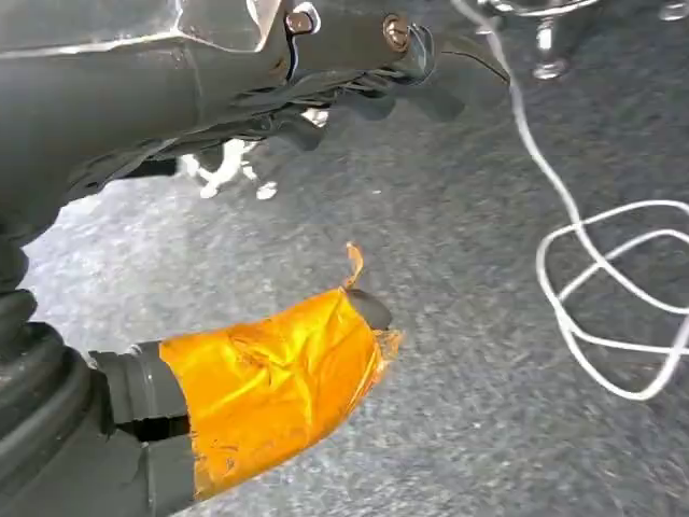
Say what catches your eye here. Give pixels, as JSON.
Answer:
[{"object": "white cable", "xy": [638, 301]}]

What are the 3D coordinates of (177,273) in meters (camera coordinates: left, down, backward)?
(0.399, 0.035, -1.132)

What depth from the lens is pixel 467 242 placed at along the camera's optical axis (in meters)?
0.767

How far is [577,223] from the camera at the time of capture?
0.681 metres

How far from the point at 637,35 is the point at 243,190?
0.859m

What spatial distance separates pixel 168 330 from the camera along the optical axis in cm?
106.0

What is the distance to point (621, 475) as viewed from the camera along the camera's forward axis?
520mm

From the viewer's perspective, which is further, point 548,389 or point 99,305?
point 99,305

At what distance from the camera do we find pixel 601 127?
731 millimetres

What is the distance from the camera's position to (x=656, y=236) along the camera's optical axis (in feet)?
2.034

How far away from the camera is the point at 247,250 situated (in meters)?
1.039

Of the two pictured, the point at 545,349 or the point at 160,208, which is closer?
the point at 545,349

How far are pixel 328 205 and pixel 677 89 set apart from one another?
632 mm

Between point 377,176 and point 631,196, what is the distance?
0.456 meters

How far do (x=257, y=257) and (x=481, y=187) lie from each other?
0.488m

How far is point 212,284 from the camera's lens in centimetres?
104.7

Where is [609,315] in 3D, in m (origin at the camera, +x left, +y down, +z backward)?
(-0.352, 0.075, -0.603)

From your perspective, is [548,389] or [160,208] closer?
[548,389]
